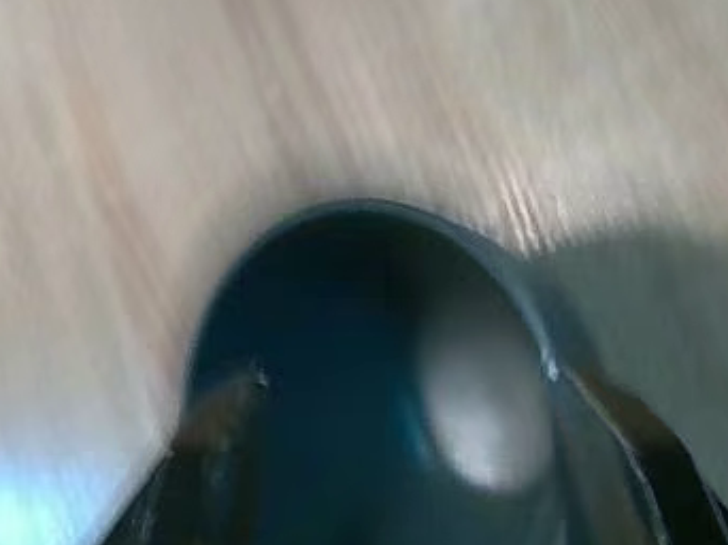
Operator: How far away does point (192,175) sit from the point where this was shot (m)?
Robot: Roughly 0.273 meters from the viewpoint.
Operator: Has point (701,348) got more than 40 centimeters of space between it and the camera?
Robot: No
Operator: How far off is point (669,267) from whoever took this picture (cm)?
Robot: Approximately 18.5 centimeters.
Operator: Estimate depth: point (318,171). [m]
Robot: 0.241 meters.
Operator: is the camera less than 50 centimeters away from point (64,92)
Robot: Yes
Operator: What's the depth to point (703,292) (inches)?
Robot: 7.1 inches.
